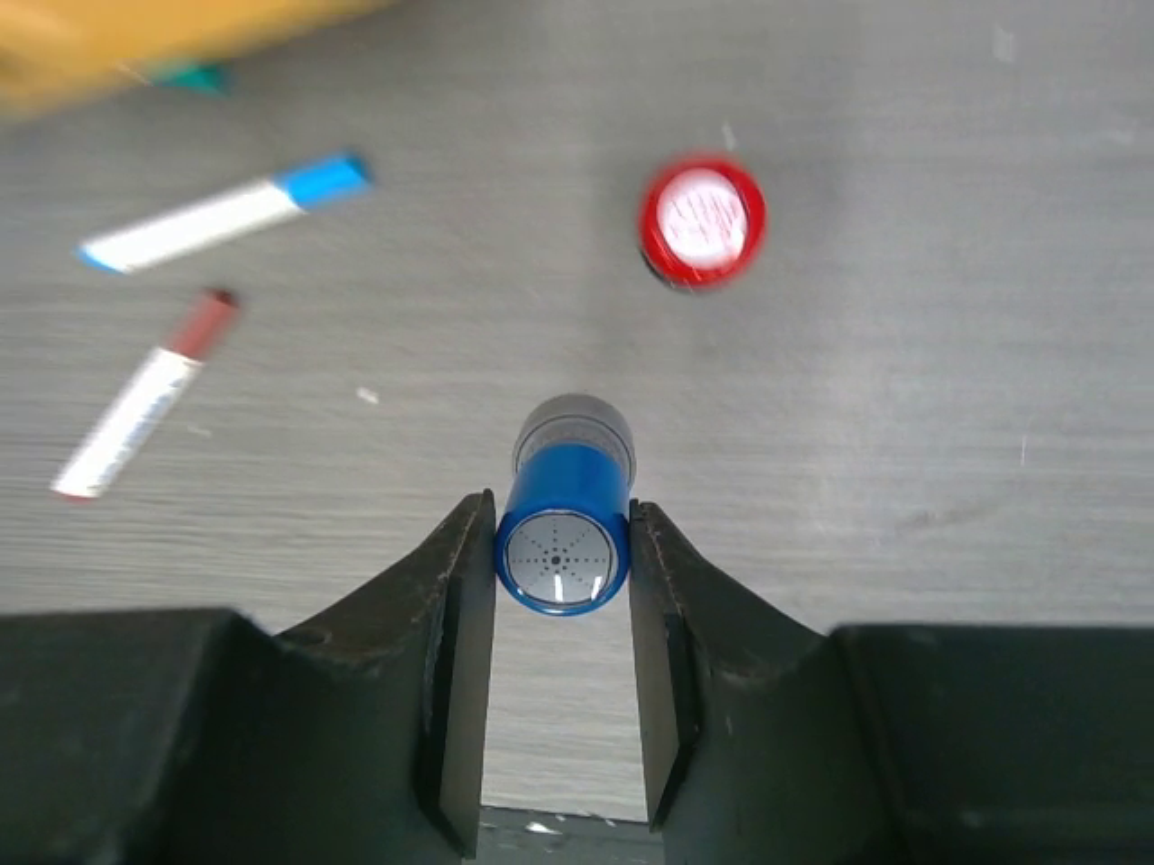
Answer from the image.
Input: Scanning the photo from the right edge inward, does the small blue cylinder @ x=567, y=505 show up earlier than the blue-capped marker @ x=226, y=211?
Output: Yes.
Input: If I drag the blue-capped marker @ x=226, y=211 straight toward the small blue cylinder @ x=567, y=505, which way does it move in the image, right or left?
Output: Right.
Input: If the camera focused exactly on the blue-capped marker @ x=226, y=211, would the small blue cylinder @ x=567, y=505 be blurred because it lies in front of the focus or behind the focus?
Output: In front of the focus.
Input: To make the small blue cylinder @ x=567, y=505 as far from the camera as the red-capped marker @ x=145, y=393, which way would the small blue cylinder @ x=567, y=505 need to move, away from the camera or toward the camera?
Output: Away from the camera.
